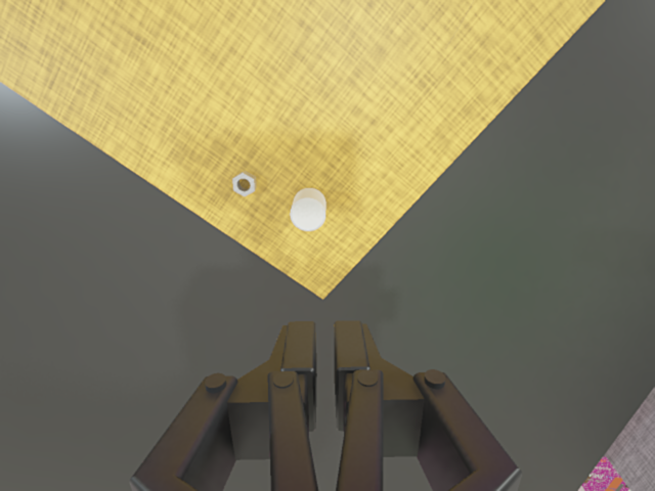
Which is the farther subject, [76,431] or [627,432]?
[627,432]

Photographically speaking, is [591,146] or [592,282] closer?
[591,146]

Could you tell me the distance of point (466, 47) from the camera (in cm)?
19.4

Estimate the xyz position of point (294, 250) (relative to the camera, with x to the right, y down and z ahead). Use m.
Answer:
(-0.023, 0.003, 0.245)

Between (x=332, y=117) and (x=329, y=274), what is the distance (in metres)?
0.105

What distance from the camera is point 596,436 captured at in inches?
12.73

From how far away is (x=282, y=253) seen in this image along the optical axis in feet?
0.808

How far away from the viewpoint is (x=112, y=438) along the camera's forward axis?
326mm

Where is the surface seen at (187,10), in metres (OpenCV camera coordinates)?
(-0.073, -0.122, 0.187)

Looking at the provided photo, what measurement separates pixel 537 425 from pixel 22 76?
17.84 inches

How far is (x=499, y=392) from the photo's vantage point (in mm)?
301

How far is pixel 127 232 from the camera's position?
0.789ft

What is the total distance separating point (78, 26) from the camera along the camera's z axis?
0.190 m

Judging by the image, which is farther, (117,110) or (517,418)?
(517,418)

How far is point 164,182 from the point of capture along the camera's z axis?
22.6 cm

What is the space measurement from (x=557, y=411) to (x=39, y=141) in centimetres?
43.6

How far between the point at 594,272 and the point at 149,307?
32.1 cm

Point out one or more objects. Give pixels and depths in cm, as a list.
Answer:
- cylinder [308,210]: 20.8 cm
- nut [242,189]: 22.3 cm
